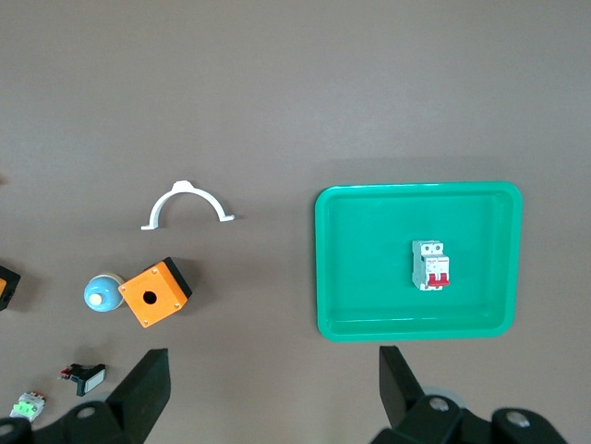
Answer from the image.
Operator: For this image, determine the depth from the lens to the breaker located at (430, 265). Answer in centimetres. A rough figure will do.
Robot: 55 centimetres
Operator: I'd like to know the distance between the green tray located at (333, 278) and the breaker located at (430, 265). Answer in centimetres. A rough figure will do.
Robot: 16 centimetres
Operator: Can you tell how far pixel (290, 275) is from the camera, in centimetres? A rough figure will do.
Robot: 61 centimetres
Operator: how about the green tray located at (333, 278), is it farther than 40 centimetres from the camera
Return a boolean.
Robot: true
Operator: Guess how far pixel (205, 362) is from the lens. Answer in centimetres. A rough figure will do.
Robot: 64 centimetres
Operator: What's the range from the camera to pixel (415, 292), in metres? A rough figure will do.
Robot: 0.62 metres
